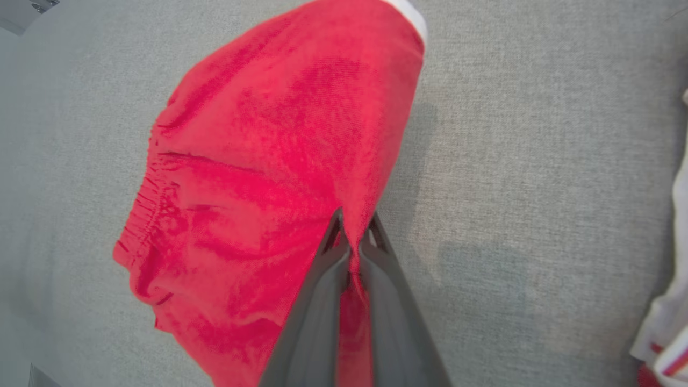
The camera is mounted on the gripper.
### Tell me which of the spot at pixel (x=110, y=243) and the spot at pixel (x=615, y=181) is more distant from the lens. Tell me briefly.
I'd go with the spot at pixel (x=110, y=243).

### From this vantage point, how far off is the spot at pixel (x=443, y=231)? Tell me briefly.
Depth: 131mm.

### Compute the norm of the vector from the spot at pixel (x=608, y=95) to the spot at pixel (x=443, y=231). Tell me briefly.
About 102mm apart.

### Could you estimate how far the spot at pixel (x=604, y=160) is from the camera? Tell me briefly.
About 116mm.

### How distant is the spot at pixel (x=602, y=114) from the spot at pixel (x=488, y=245)? Tell me briefly.
~82mm

### In the actual world, the spot at pixel (x=615, y=181) is how far from the spot at pixel (x=110, y=243)? Tell me briefly.
Roughly 324mm.

